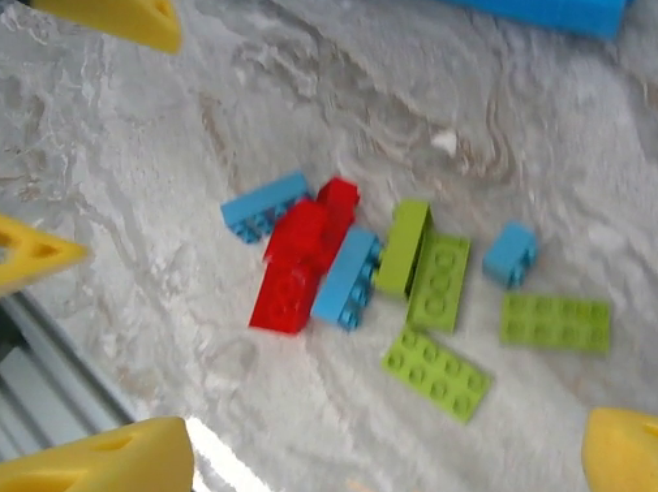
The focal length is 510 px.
Can I get the width of the brick located at (353, 276) in inches? Roughly is fine. Leave out the unit. 1
